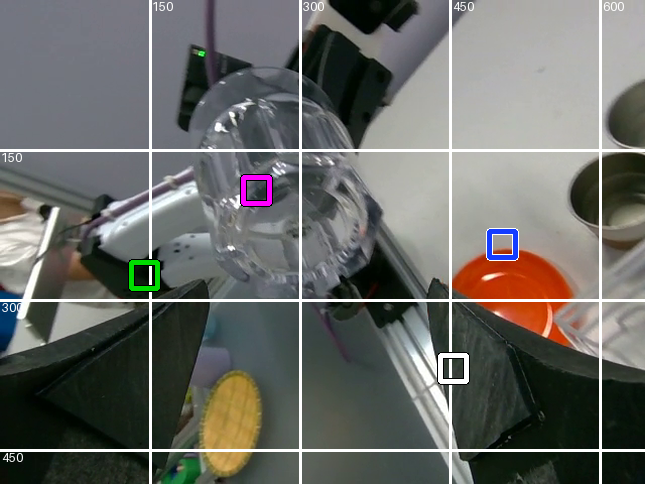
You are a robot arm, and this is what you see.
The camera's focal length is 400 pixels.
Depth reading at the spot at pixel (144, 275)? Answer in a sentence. Measured from the camera, the spot at pixel (144, 275) is 49.1 cm away.
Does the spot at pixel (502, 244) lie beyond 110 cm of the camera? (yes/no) No
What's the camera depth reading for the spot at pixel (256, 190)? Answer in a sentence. From where the picture was taken, the spot at pixel (256, 190) is about 14.1 cm away.
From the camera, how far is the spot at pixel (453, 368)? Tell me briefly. The spot at pixel (453, 368) sits 11.7 cm from the camera.
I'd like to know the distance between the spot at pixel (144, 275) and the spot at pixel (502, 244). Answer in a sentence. The vector from the spot at pixel (144, 275) to the spot at pixel (502, 244) has a length of 45.0 cm.
